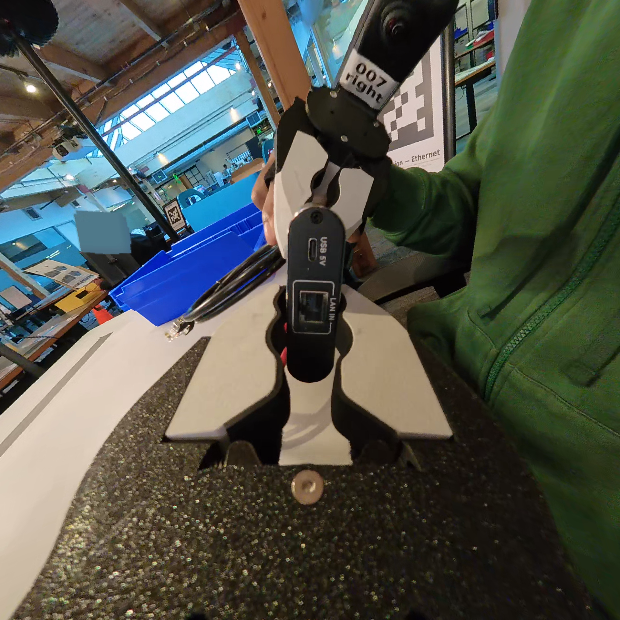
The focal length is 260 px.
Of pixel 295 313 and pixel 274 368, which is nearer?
pixel 274 368

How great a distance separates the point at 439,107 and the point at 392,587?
65.0 cm

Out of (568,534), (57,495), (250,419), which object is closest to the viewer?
(250,419)

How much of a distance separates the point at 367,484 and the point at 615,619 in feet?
0.70

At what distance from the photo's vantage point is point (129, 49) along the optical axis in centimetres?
443.5

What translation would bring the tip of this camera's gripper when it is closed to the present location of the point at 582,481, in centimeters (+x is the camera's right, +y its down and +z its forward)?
(18.3, 12.5, 3.1)

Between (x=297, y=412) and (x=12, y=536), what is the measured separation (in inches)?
12.36

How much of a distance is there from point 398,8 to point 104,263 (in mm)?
2257

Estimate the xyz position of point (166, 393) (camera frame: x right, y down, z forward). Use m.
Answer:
(-0.040, 0.023, 0.072)

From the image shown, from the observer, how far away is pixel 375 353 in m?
0.09

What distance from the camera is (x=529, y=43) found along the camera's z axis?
234 millimetres

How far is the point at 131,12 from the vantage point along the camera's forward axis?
340.8 centimetres

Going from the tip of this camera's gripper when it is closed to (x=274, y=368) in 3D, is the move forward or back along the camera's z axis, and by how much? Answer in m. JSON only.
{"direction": "back", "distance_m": 0.063}

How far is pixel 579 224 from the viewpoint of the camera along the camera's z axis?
0.18m

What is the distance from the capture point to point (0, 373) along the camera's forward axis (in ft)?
4.96

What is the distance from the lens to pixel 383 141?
208mm

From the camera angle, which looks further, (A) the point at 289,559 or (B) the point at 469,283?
(B) the point at 469,283

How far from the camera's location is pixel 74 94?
457.5cm

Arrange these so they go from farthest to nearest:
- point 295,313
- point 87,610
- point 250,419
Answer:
point 295,313, point 250,419, point 87,610

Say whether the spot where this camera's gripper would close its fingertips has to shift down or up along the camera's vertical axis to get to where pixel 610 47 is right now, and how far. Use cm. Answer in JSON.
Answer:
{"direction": "up", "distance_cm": 15.7}

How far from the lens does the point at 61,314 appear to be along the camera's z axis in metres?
2.34

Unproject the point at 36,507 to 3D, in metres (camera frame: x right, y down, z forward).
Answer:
(-0.284, 0.206, 0.271)

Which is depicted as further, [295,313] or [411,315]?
[411,315]

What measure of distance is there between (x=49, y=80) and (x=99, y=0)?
157.74 inches

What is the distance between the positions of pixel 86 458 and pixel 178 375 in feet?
1.14

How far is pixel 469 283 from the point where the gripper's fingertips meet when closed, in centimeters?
23.2

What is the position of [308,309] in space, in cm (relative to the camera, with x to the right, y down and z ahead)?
(-0.1, 0.0, 10.8)
